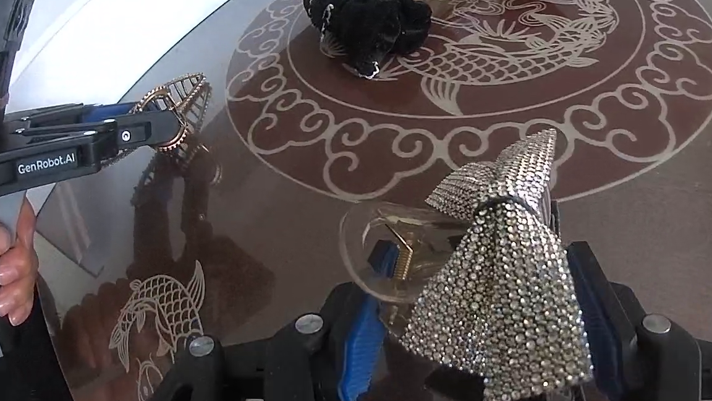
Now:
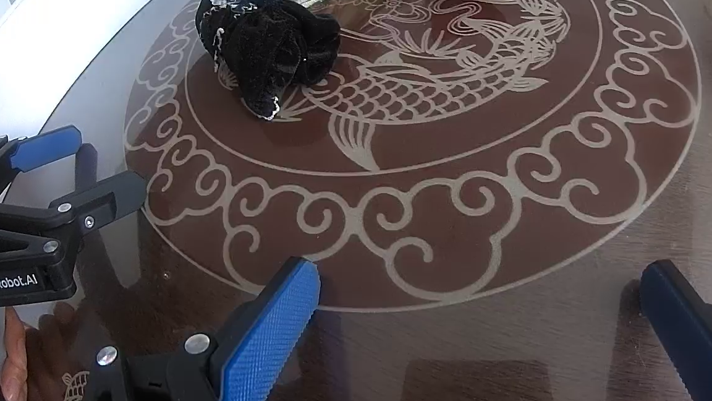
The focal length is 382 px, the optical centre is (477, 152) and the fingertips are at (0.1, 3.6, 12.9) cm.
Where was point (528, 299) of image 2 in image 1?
[576, 210]
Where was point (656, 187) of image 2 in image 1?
[683, 140]
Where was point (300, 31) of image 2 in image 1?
[400, 11]
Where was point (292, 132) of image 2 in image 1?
[388, 88]
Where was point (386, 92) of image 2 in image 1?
[468, 62]
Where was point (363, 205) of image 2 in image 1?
[449, 138]
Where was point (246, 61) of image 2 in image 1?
[356, 29]
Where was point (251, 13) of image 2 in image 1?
out of view
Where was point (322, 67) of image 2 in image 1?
[416, 42]
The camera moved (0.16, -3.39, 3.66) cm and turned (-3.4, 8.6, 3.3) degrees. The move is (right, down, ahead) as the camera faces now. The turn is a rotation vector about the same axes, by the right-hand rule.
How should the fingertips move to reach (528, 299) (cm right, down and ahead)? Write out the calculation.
Same point in image 1: (576, 210)
Lens distortion: small
Without the rotation = (576, 210) rotated by (3.4, -8.6, -3.3) degrees = (519, 182)
Parallax in y = 182 − 299 = -117 px
Pixels from centre = 182 − 152 = 30 px
Depth = (focal length × move down − pixels from centre × move ahead) ÷ parallax = (382 × (-3.39) − 30 × 3.66) ÷ (-117) = (-1294.98 − 109.8) ÷ (-117) = -1404.78 ÷ (-117) = 12.0 cm
Right of the camera ≈ 1.7 cm
Down from the camera ≈ 4.9 cm
Offset = (right, down, depth) − fingertips = (1.7, 4.9, 12.0) − (0.1, 3.6, 12.9) = (1.6, 1.3, -0.9) cm
Between the fingers? yes
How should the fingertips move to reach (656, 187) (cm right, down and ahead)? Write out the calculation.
Same point in image 1: (683, 140)
Lens distortion: significant, but it mostly cancels in the depth
Without the rotation = (683, 140) rotated by (3.4, -8.6, -3.3) degrees = (613, 109)
Parallax in y = 109 − 187 = -78 px
Pixels from centre = 109 − 152 = -43 px
Depth = (focal length × move down − pixels from centre × move ahead) ÷ parallax = (382 × (-3.39) − (-43) × 3.66) ÷ (-78) = (-1294.98 − (-157.38)) ÷ (-78) = -1137.6 ÷ (-78) = 14.6 cm
Right of the camera ≈ 7.5 cm
Down from the camera ≈ 1.4 cm
Offset = (right, down, depth) − fingertips = (7.5, 1.4, 14.6) − (0.1, 3.6, 12.9) = (7.4, -2.2, 1.7) cm
Between the fingers? no
